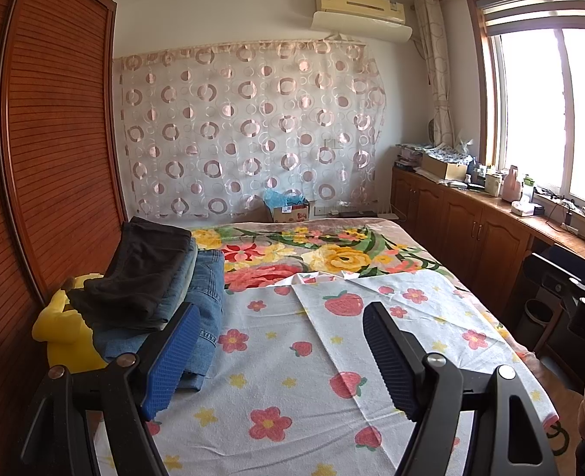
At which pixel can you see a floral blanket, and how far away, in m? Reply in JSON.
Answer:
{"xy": [331, 252], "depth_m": 1.206}

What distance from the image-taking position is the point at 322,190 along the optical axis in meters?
2.188

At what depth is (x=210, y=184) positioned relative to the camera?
6.616 ft

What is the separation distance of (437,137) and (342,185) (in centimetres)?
94.9

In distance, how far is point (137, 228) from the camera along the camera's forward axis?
0.386 metres

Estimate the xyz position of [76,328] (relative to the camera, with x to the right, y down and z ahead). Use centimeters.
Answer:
(-46.0, 19.4, 40.7)

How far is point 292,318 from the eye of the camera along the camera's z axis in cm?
45.1

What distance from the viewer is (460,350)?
0.345 m

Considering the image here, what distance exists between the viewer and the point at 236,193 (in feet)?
6.816

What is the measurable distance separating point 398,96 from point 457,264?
58.32 inches

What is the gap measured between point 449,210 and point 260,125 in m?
1.518

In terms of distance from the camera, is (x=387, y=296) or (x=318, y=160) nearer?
(x=387, y=296)

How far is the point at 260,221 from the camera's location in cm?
214.9

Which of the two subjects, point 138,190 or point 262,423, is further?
point 138,190

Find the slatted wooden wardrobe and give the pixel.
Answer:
[28,166]

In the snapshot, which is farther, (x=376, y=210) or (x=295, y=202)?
(x=376, y=210)

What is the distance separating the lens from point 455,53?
1496mm

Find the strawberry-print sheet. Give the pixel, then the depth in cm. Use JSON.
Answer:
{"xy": [288, 365], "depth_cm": 35.4}

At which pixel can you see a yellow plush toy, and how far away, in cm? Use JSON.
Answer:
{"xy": [63, 335], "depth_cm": 38.1}

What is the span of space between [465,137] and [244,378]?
224.2cm

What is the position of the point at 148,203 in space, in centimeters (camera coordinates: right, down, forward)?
(-119.1, -29.0, 197.8)
